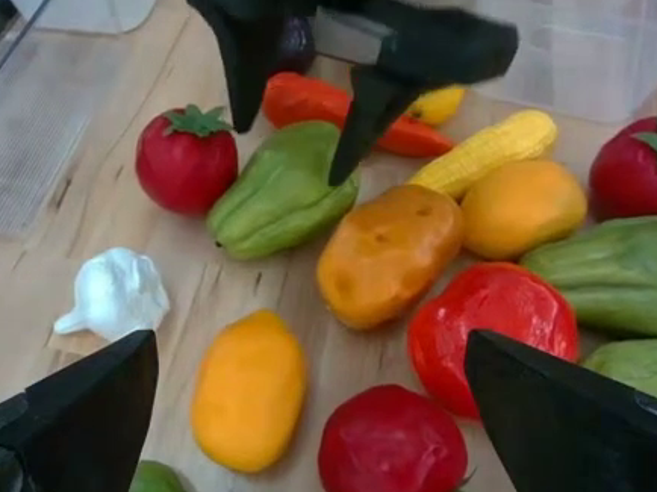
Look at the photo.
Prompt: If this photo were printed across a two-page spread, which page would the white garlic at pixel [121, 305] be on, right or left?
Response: left

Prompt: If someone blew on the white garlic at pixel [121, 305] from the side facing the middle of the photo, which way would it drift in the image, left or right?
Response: left

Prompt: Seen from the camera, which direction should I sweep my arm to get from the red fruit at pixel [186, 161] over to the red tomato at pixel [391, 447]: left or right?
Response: right

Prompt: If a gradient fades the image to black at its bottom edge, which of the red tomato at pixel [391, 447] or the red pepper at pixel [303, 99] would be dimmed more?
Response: the red tomato

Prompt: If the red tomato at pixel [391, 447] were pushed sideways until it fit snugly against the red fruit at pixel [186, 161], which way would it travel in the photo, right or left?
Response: left

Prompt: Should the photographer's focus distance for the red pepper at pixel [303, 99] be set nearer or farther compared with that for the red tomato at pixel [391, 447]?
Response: farther

